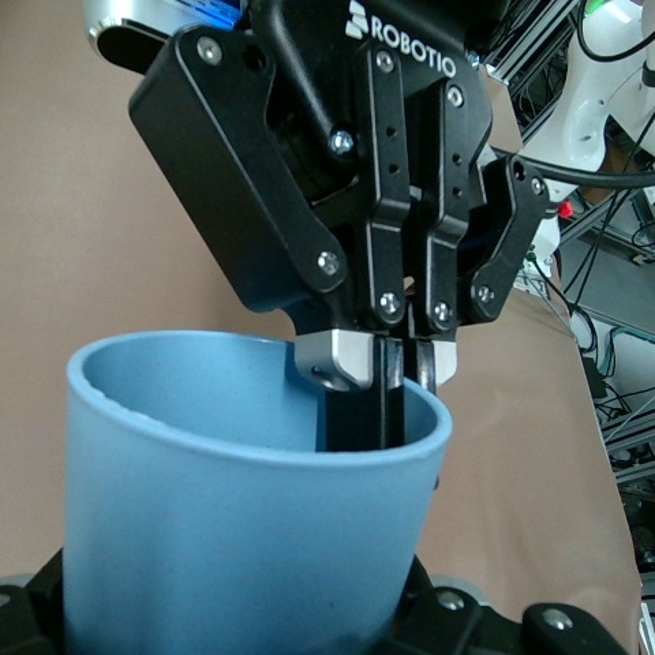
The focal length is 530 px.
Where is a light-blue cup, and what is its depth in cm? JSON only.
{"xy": [221, 538], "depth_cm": 7.1}
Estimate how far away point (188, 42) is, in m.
0.102
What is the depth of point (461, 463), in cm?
69.4
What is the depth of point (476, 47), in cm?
15.0
